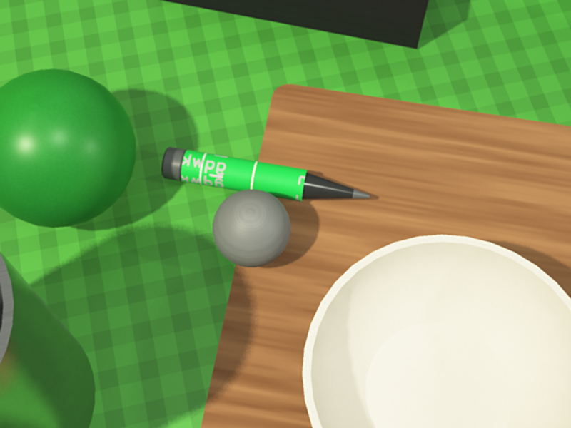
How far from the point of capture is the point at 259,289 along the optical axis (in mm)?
362

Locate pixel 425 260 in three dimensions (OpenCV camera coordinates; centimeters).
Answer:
(5.7, 1.9, 33.9)

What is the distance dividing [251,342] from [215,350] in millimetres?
15

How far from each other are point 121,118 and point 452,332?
0.539 ft

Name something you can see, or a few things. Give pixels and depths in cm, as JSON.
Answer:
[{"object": "ball", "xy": [251, 228], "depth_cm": 33.8}]

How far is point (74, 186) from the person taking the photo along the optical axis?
0.33m

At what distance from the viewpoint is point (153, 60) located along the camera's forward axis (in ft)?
1.35

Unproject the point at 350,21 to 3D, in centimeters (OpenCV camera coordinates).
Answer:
(3.2, -9.4, 40.4)

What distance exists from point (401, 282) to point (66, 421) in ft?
0.47

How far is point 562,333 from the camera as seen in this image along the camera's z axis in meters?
0.33

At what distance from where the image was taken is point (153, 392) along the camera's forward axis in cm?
34.4

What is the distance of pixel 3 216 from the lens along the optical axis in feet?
1.23

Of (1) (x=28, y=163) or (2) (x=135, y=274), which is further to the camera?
(2) (x=135, y=274)

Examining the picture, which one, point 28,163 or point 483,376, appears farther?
point 483,376

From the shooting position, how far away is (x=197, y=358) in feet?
1.15

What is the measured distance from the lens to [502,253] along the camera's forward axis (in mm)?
328

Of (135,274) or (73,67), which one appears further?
(73,67)

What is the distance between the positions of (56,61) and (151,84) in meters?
0.05
